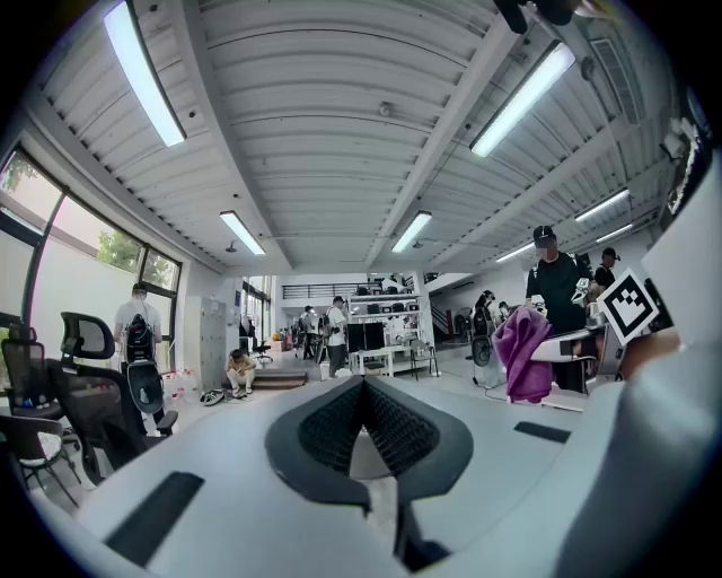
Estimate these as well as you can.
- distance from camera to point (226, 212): 1.63 m
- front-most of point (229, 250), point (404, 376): point (229, 250)
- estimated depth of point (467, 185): 1.96 m
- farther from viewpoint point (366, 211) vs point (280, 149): point (366, 211)
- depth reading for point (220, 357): 2.89 m
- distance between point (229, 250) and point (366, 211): 2.31 m
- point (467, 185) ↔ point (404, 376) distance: 3.80 m
